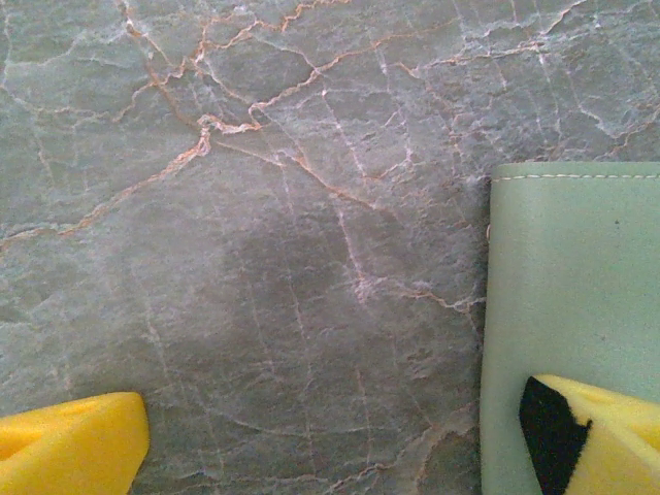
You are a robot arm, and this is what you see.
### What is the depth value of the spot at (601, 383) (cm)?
~9.1 centimetres

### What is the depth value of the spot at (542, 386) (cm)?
~8.4 centimetres

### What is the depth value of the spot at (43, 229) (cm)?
~9.2 centimetres

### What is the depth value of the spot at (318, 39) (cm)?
~9.9 centimetres

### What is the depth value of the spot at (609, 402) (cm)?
~7.5 centimetres

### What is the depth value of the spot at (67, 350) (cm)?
~9.2 centimetres

